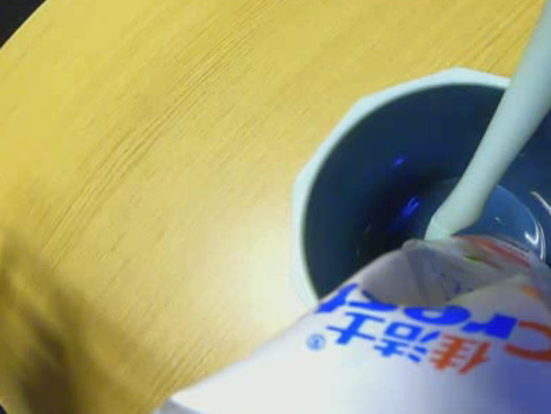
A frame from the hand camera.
nearer the camera? the spot at pixel x=470, y=115 or the spot at pixel x=230, y=172
Return JSON. -> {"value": "spot at pixel x=470, y=115"}
camera to the spot at pixel x=373, y=154 longer than camera to the spot at pixel x=124, y=227? Return JSON. -> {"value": false}
What is the direct line distance between the spot at pixel x=373, y=154 and the spot at pixel x=184, y=382, in cm? Return JSON. -> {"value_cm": 20.7}
Camera distance of the spot at pixel x=201, y=190, in cm? Return JSON. -> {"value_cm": 26.9}
